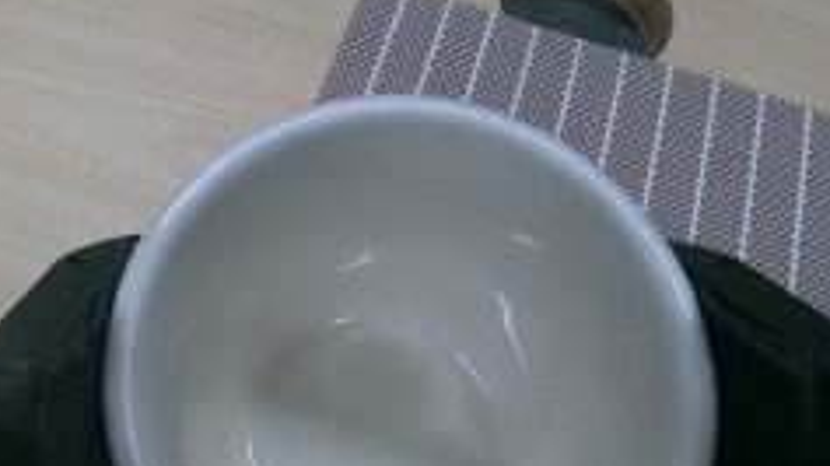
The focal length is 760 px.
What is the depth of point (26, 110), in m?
0.20
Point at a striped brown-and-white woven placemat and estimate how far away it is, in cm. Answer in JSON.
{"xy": [807, 197], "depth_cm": 19.5}
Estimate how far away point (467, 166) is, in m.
0.09
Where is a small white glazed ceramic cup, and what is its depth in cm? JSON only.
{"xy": [407, 376], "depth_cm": 10.3}
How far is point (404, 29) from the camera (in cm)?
21.3
